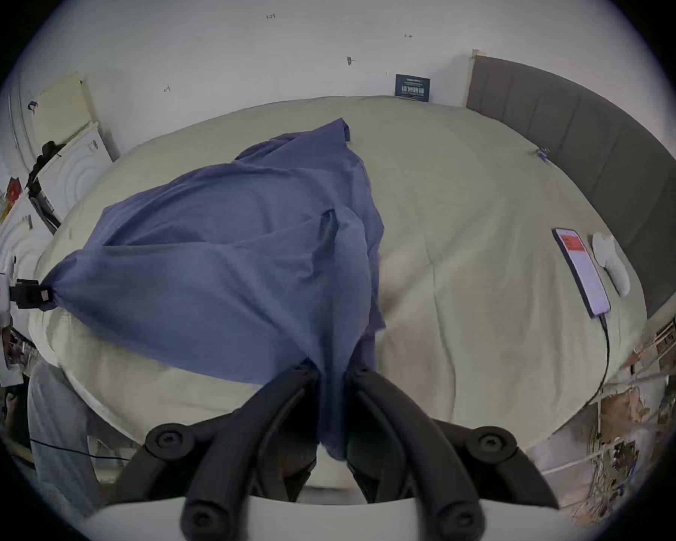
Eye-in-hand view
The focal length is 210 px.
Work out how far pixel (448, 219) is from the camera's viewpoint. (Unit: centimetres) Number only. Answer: 24
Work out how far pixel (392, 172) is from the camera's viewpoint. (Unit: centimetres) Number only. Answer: 30
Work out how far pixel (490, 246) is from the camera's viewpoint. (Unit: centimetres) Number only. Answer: 21
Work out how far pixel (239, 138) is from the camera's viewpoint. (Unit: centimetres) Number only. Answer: 44
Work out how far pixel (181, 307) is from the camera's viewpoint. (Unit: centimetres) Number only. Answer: 17
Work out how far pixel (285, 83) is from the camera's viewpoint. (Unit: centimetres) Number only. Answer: 73
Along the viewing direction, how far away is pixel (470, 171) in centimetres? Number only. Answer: 31
